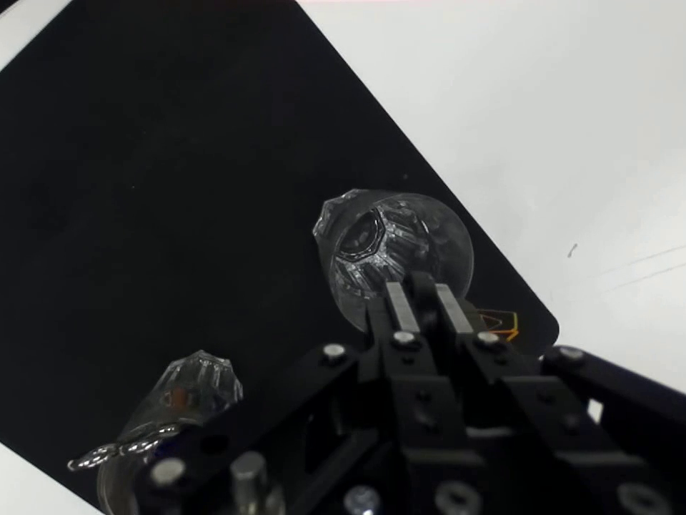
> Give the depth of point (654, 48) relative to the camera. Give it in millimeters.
about 384 mm
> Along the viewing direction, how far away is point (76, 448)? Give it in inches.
about 14.3 in
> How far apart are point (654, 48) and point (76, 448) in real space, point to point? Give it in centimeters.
about 53.4 cm
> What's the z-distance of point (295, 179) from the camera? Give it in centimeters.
about 35.1 cm
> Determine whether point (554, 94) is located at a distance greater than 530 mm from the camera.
no
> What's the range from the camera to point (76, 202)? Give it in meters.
about 0.324 m
